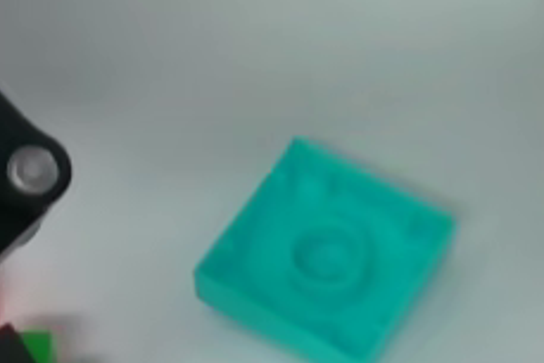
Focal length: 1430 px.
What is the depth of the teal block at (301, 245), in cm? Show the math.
Actual size ≈ 3.2 cm
Edge pixels: (241, 212), (410, 305)
Size in the image = √((410 - 241)² + (305 - 212)²) = 193 px
Depth = focal length × actual size / size in the image = 1430 × 3.2 / 193 = 23.7 cm
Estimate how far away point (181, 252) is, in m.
0.24
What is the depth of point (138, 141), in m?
0.26
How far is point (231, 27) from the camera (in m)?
0.27
